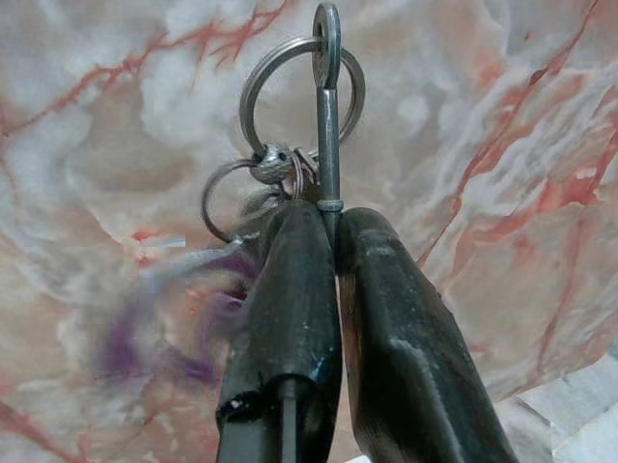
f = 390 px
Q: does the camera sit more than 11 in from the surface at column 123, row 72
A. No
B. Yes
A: A
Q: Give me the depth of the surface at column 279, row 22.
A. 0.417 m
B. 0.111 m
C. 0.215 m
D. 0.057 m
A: C
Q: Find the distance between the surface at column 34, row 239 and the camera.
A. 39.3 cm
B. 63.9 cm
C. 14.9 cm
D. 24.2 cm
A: D
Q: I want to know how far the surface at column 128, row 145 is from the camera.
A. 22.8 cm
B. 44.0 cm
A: A
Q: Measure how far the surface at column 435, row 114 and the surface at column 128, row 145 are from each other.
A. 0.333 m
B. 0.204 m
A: B
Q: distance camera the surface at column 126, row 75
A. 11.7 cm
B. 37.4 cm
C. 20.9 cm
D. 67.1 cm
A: C
